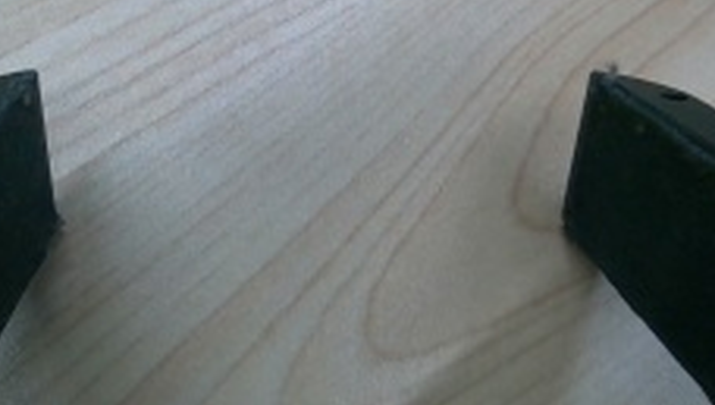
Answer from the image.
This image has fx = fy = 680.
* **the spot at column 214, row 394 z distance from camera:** 10.2 cm
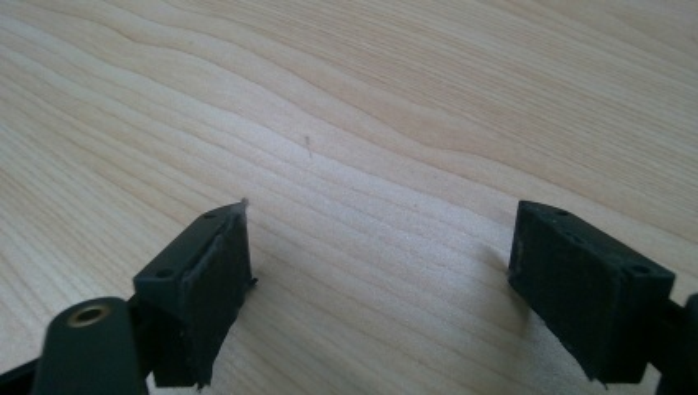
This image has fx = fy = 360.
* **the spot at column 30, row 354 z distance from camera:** 10.4 cm
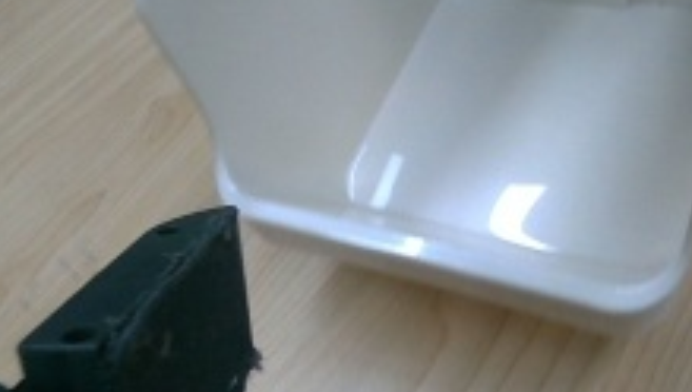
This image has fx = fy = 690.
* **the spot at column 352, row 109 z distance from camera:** 28.0 cm
